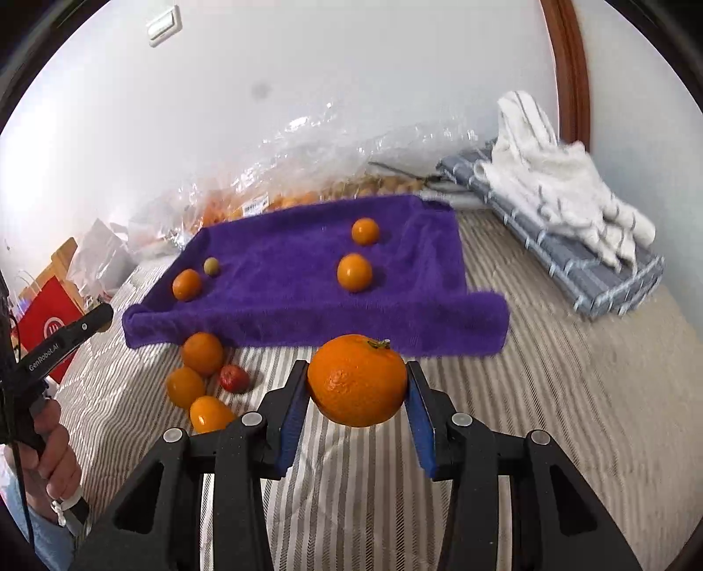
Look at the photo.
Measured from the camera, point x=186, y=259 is 0.330 meters away.
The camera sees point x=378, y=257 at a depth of 0.279 meters.
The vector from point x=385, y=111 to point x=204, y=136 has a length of 0.361 meters.
